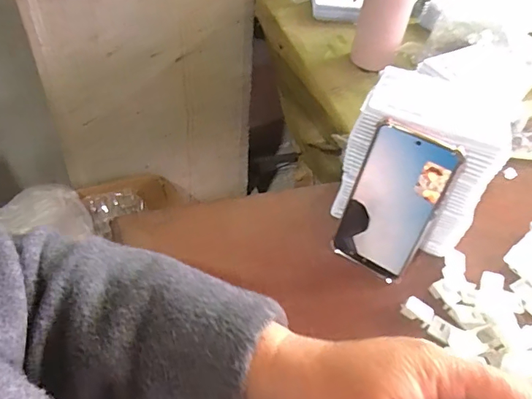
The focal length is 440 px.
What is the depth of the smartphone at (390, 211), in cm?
43.2
